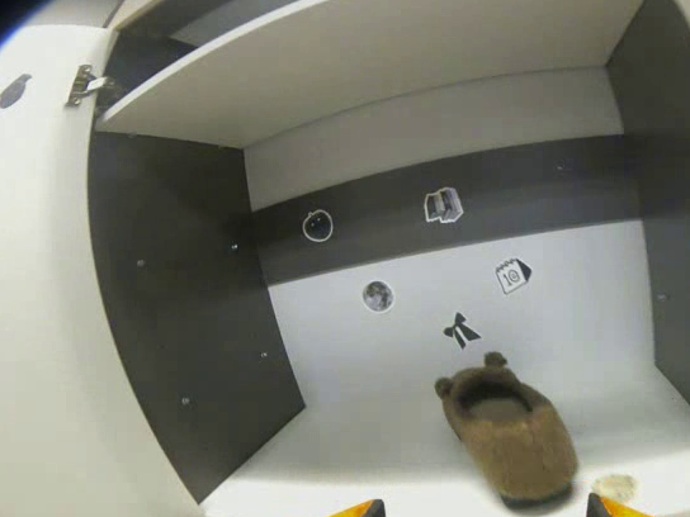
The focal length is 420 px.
Is point column 180, row 176 more in the foreground than point column 312, row 119?
Answer: Yes
Between point column 312, row 119 and the back panel at column 458, row 280, what's the distance? [millimetres]
Answer: 310
The back panel at column 458, row 280 is how far from the camera? [millimetres]
Answer: 459
Find out if point column 339, row 279 is farther than 810 mm from the camera
Answer: No
Estimate how far from the lens point column 425, row 276 is. [millimetres]
Answer: 475
Let me know the depth of point column 501, row 269. [millimetres]
Answer: 437
